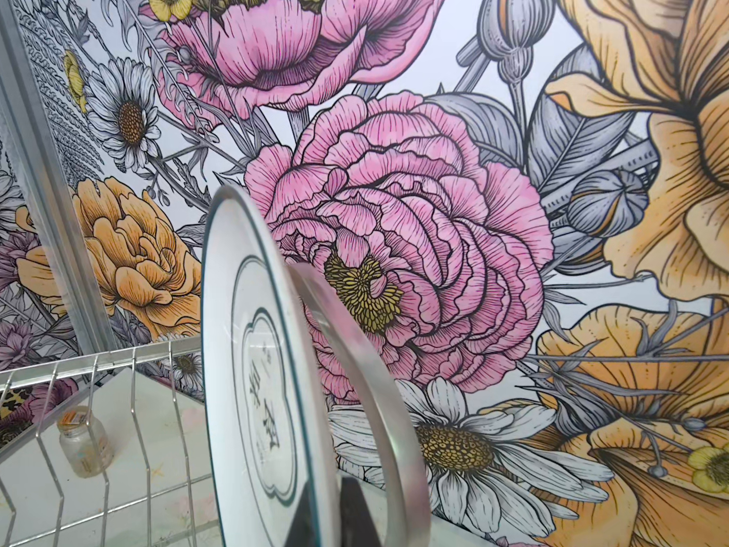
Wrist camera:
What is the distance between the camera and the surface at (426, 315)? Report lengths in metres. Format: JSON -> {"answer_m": 0.378}
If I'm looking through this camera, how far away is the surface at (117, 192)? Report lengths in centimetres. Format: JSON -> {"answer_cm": 44.3}
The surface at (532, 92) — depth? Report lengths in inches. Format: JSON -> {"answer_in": 10.9}
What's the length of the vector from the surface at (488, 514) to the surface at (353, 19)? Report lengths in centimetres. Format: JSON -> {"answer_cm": 55.3}
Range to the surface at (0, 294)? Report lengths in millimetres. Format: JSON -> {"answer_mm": 430}
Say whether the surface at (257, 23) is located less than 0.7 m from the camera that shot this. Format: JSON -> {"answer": true}
